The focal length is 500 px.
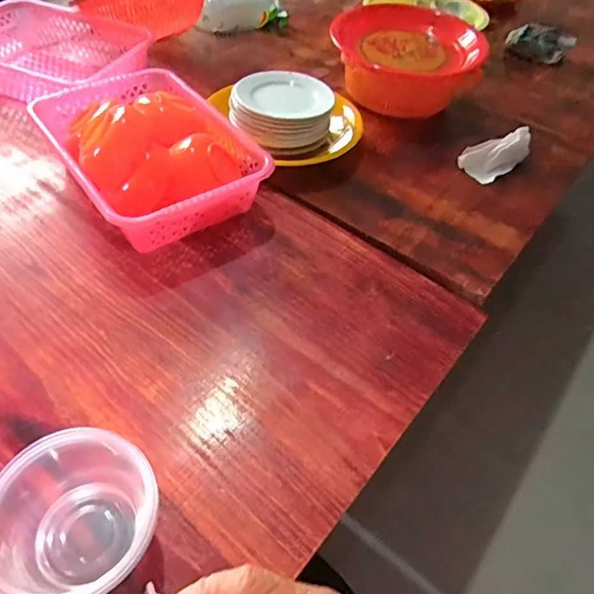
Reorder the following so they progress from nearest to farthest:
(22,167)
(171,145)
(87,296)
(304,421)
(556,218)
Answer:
(304,421) < (87,296) < (171,145) < (22,167) < (556,218)

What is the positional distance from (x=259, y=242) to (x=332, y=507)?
32.7cm

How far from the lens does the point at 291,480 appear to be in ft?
1.449

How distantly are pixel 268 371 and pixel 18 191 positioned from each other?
430mm

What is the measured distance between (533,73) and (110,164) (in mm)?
792

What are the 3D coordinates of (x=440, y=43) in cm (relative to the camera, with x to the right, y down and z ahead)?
(24.6, -43.5, 86.7)

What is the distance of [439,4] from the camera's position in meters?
1.034

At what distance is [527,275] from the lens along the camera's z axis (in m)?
1.613

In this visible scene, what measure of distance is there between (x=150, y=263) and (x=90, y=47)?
0.535m

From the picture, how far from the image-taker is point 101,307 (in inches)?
21.49

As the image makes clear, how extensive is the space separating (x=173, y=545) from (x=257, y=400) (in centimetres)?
14.5

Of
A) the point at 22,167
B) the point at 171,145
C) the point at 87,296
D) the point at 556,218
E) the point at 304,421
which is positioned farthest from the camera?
the point at 556,218

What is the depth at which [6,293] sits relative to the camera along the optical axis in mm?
548

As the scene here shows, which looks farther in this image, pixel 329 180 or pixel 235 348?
pixel 329 180

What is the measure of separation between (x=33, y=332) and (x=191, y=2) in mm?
761

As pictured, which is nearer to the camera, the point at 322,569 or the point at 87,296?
the point at 322,569

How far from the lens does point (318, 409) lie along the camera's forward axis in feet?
1.614

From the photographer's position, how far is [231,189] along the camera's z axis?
60.3cm

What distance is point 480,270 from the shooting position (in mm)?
607

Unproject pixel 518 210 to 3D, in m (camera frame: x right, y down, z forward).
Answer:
(0.305, -0.120, 0.705)

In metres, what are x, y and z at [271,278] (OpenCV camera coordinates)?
(-0.030, -0.022, 0.593)

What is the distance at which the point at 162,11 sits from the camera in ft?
3.275

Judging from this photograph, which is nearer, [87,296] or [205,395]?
[205,395]
